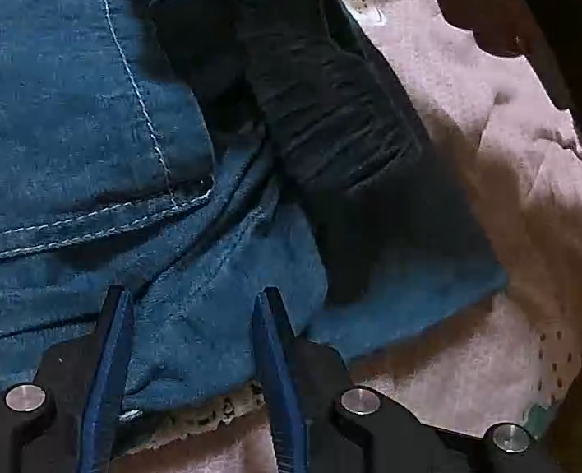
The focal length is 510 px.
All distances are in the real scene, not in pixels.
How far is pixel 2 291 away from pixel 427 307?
13.2 centimetres

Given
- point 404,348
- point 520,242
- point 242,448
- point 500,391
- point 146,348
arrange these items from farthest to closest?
point 520,242
point 500,391
point 404,348
point 242,448
point 146,348

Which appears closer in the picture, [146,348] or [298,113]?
[146,348]

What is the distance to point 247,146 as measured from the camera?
0.14 metres

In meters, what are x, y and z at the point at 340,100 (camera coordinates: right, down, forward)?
(0.015, -0.039, 0.146)

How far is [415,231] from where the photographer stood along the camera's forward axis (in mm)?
181

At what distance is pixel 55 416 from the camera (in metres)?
0.07

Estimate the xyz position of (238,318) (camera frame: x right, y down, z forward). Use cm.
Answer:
(-1.3, 2.1, 13.0)

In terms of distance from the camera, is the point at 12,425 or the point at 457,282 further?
the point at 457,282

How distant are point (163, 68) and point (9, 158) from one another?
1.87 inches

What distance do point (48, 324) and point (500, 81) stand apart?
27.9 centimetres

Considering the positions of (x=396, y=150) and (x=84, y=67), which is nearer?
(x=84, y=67)

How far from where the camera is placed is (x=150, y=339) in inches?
4.63

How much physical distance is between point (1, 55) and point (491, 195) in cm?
20.7

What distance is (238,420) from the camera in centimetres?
14.4

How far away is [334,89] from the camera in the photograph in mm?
146

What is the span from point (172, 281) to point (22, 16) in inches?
3.48

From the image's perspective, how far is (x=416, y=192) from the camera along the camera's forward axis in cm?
19.1

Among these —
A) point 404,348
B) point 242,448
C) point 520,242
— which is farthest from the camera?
point 520,242

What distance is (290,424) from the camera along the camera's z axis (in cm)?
8.0

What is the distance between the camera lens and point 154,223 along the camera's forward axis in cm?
12.2

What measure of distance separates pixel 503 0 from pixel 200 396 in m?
0.14

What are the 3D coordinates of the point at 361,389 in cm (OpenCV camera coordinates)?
(1.3, 2.6, 8.5)
